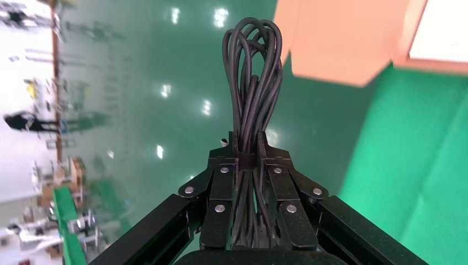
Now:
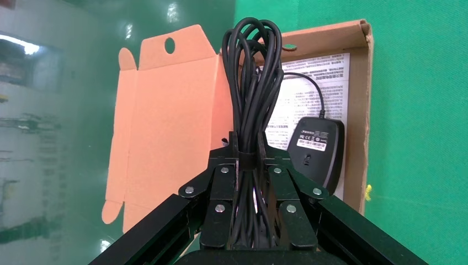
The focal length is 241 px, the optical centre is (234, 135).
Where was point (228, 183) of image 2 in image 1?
on the gripper
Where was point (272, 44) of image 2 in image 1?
moved
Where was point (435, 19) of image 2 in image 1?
out of view
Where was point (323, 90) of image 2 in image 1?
out of view
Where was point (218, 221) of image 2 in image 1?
on the gripper
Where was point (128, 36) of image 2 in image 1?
out of view
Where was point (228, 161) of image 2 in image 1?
on the gripper
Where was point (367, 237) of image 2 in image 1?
on the gripper
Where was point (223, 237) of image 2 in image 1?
on the gripper
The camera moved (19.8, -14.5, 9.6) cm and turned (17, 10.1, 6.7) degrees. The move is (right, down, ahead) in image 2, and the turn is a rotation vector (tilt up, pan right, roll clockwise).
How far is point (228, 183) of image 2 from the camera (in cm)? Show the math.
Match in image 1: it moves with the camera, so can't triangulate
Depth: about 11.2 cm
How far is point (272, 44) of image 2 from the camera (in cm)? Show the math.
Match in image 1: it moved, so can't triangulate
Depth: about 14.8 cm
